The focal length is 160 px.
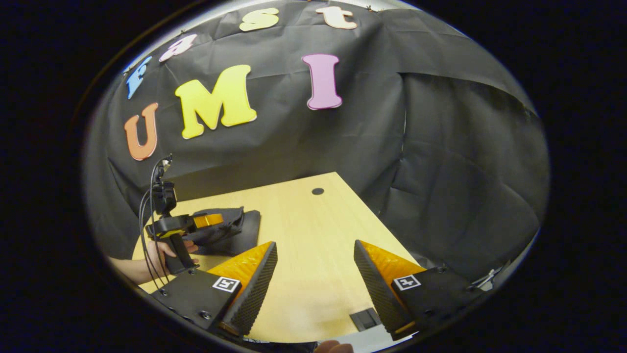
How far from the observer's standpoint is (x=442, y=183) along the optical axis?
26.04 inches

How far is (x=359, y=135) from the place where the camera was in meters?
0.756

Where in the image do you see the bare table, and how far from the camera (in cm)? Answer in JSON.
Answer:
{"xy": [313, 235], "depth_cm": 45.7}

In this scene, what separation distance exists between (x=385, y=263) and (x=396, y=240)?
0.377 metres

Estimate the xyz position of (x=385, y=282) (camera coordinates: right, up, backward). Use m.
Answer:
(0.046, -0.074, -0.073)

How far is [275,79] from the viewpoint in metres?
0.507

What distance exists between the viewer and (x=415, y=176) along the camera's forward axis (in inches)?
31.39

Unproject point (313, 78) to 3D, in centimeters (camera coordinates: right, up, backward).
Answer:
(-0.3, 48.9, -54.0)

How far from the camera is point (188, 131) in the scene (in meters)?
0.489

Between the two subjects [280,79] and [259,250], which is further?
[280,79]

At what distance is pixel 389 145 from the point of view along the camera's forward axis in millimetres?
782

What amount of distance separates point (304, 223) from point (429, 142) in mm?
776

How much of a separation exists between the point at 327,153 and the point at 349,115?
240mm

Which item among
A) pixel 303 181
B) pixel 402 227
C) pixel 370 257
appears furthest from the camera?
pixel 402 227

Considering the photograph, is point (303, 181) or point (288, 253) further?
point (303, 181)

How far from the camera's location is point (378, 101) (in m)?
0.677

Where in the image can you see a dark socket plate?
(365, 319)

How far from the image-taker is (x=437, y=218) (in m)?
0.736

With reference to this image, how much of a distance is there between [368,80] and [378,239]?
79.7 centimetres

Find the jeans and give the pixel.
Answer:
(230, 225)
